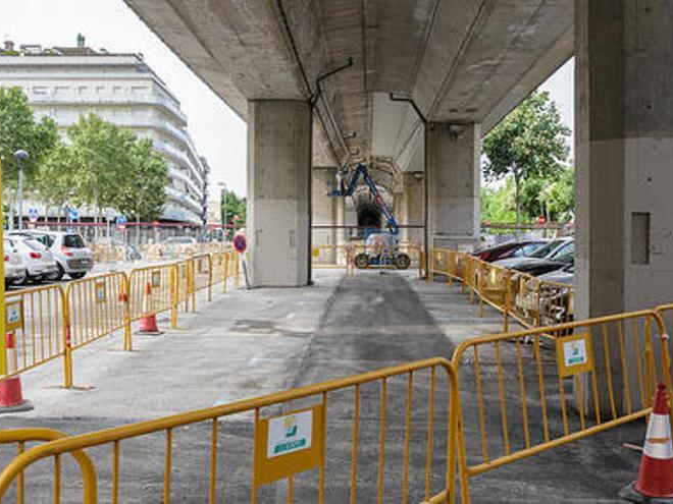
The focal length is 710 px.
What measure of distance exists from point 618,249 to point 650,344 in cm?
125

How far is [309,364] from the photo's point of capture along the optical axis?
32.8 feet

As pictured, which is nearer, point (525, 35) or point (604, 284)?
point (604, 284)

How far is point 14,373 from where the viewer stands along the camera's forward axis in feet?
24.3

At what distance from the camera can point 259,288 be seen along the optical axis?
2268cm

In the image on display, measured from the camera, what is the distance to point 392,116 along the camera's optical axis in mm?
34974

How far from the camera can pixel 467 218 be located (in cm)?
2806

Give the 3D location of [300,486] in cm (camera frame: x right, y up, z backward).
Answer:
(-26, -170, -515)

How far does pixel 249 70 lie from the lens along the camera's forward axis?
18.6 m

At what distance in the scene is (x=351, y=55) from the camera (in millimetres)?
21579

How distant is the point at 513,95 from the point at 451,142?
3.61 m

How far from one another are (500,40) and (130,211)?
51.7 meters

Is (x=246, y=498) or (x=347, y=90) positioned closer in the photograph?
(x=246, y=498)

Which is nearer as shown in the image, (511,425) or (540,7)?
(511,425)

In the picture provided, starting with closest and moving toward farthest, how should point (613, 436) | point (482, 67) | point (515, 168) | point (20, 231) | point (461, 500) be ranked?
point (461, 500) < point (613, 436) < point (482, 67) < point (20, 231) < point (515, 168)

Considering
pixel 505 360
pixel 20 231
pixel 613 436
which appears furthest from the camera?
pixel 20 231

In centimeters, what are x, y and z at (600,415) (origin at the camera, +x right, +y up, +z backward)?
(258, -161, -682)

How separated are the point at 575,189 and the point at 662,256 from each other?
1149mm

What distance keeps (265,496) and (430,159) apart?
79.8ft

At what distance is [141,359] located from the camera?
34.3 feet

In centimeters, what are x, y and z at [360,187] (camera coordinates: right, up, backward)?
(264, 704, -7740)

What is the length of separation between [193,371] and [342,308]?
311 inches

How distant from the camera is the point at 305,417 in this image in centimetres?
337
